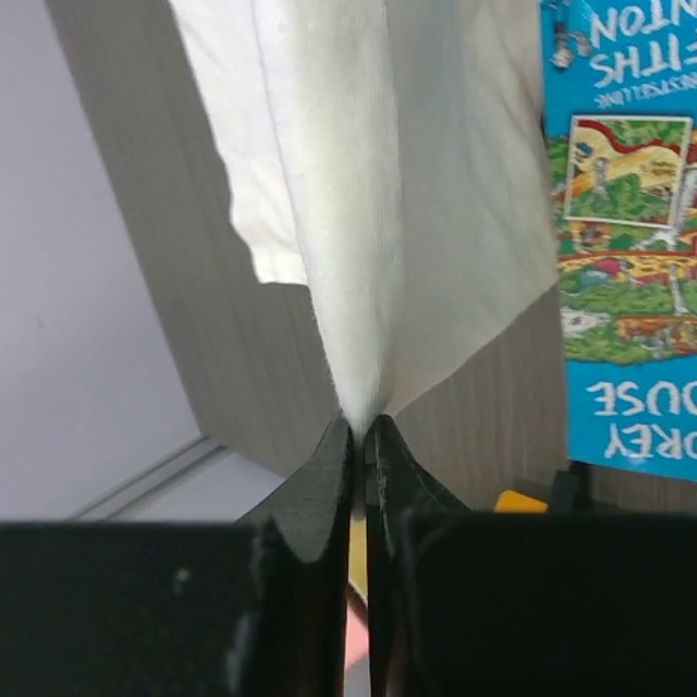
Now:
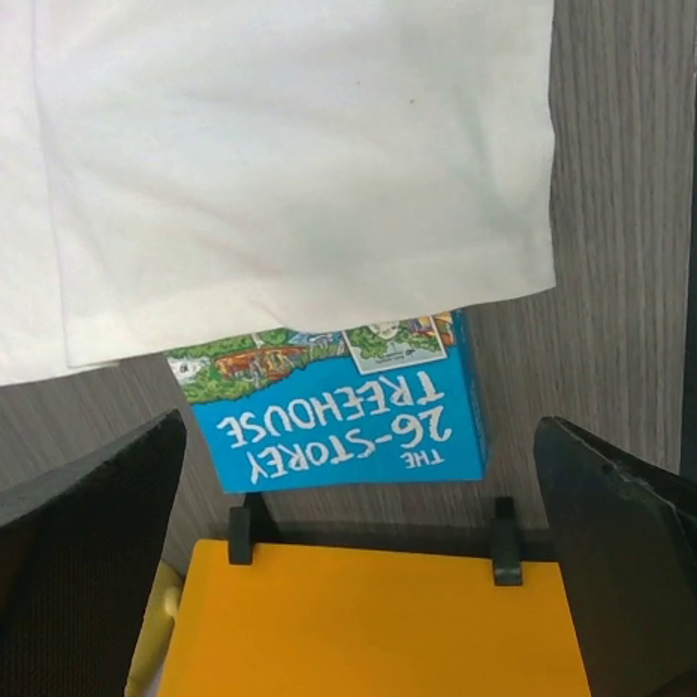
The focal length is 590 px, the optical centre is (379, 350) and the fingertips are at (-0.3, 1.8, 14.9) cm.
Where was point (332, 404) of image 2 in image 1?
out of view
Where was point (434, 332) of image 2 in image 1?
out of view
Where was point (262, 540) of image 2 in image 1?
[576, 514]
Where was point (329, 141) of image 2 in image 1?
out of view
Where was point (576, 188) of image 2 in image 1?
out of view
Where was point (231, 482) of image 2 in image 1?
[579, 448]
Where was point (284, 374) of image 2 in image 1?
out of view
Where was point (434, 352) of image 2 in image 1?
out of view
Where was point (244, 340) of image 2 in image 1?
[663, 303]
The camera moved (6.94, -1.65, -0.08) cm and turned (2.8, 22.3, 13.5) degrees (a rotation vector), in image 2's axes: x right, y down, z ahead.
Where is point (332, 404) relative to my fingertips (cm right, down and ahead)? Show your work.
Same point in image 1: out of view, so can't triangulate
Estimated depth: about 26.4 cm
Right of the camera = (x - centre x) * depth / focal length = (332 - 379) * 26.4 / 590 = -2.1 cm
Down from the camera = (y - centre y) * depth / focal length = (404 - 350) * 26.4 / 590 = 2.4 cm
From the fingertips = (right, down, depth) - fingertips = (-2.1, 2.4, 26.4) - (-0.3, 1.8, 14.9) = (-1.8, 0.6, 11.5) cm
Is that point where the fingertips would close? no
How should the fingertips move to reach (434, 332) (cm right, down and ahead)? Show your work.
Same point in image 1: out of view, so can't triangulate
Estimated depth: about 23.1 cm
Right of the camera = (x - centre x) * depth / focal length = (434 - 379) * 23.1 / 590 = 2.2 cm
Down from the camera = (y - centre y) * depth / focal length = (332 - 350) * 23.1 / 590 = -0.7 cm
From the fingertips = (right, down, depth) - fingertips = (2.2, -0.7, 23.1) - (-0.3, 1.8, 14.9) = (2.5, -2.5, 8.2) cm
Is that point where the fingertips would close? no
